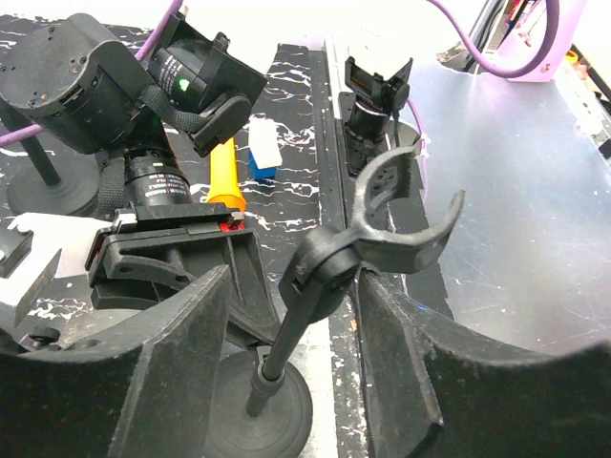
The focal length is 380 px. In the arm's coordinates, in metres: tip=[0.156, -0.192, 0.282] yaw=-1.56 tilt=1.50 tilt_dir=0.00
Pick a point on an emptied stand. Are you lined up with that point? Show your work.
Emptied stand: at (64, 190)
Going straight down, the gripper lands at: (293, 277)
Offset right in the picture ≈ -0.258 m
Offset up in the picture ≈ 0.237 m
Picture right, in the arm's axes = (cos(yaw), sin(yaw)) = (cos(-1.56), sin(-1.56)) = (0.011, -1.000)
Picture up, in the arm's axes = (-sin(yaw), cos(yaw)) = (1.000, 0.011)
Move = offset right * picture right + offset up * picture up = -0.258 * (0.011, -1.000) + 0.237 * (1.000, 0.011) = (0.234, 0.261) m
Target = tip + move = (0.156, -0.192) + (0.234, 0.261) = (0.390, 0.069) m
Distance to move = sqrt(0.234^2 + 0.261^2) = 0.351 m
Lined up (within 0.02 m)? 0.351 >= 0.02, so no
